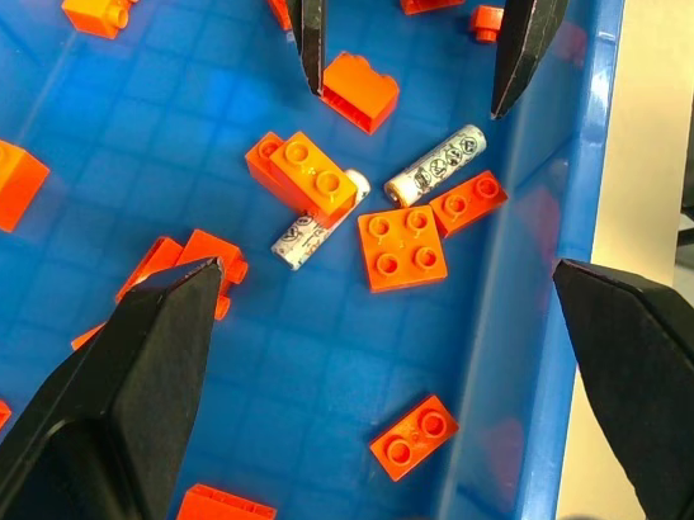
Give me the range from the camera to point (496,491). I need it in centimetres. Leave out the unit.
14.3
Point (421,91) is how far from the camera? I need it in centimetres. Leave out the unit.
22.2
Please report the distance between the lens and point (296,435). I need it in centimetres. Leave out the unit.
18.5
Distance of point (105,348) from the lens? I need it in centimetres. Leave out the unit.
6.8
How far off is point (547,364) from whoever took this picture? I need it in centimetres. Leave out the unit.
13.7
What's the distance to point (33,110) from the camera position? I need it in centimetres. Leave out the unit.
21.1
